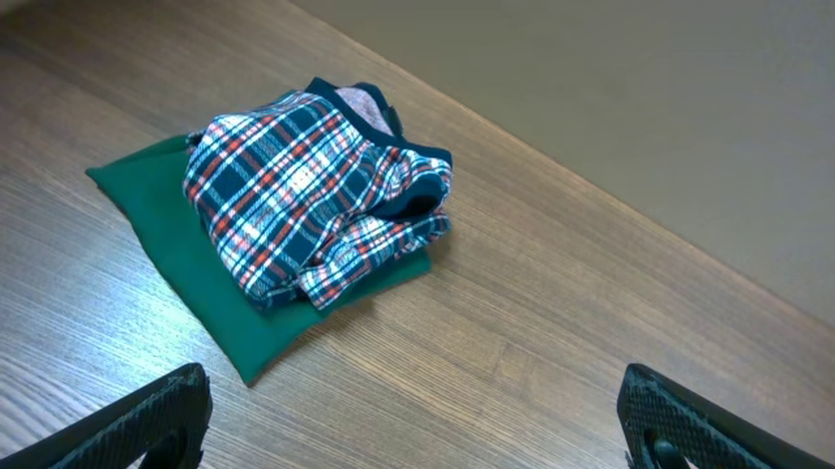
the folded plaid garment @ (x=313, y=196) horizontal side vs hand = Left.
fingers to the folded green garment @ (x=196, y=282) forward along the approach axis = 23 centimeters.
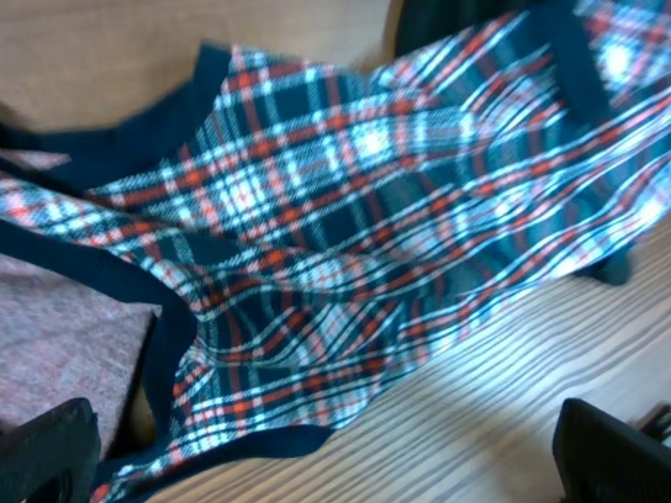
the hem @ (x=295, y=441) horizontal side vs hand = Left.
fingers to the hem @ (x=295, y=441) forward along the approach axis = 14 centimeters.
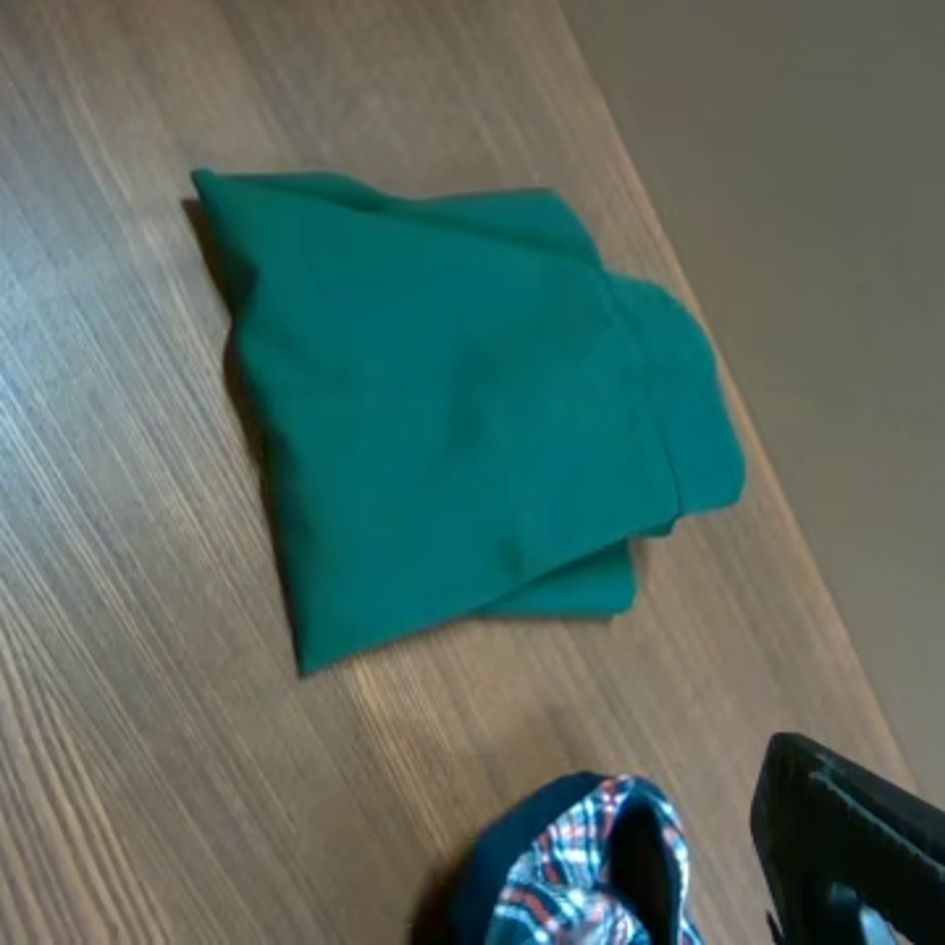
the green garment @ (x=458, y=418) horizontal side vs hand = Right.
fingers to the green garment @ (x=458, y=418) forward along the approach axis = 30 centimeters.
